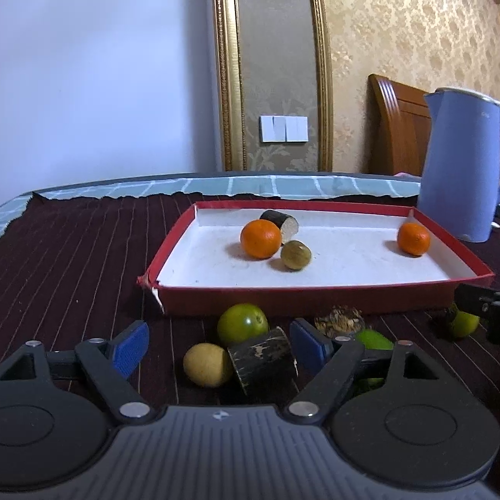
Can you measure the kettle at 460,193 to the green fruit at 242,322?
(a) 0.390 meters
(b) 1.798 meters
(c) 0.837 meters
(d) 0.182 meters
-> a
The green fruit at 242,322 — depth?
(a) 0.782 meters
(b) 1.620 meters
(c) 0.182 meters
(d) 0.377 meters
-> c
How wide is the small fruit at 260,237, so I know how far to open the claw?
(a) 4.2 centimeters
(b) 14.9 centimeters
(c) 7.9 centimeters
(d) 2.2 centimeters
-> a
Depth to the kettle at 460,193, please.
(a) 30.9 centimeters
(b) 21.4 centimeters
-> a
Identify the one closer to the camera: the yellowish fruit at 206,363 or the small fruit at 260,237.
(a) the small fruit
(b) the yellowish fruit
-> b
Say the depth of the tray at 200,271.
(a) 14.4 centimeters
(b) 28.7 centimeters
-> b
